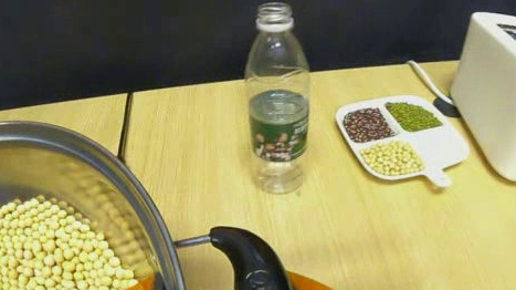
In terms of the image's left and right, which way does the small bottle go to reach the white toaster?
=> right
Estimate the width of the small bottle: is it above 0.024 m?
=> yep
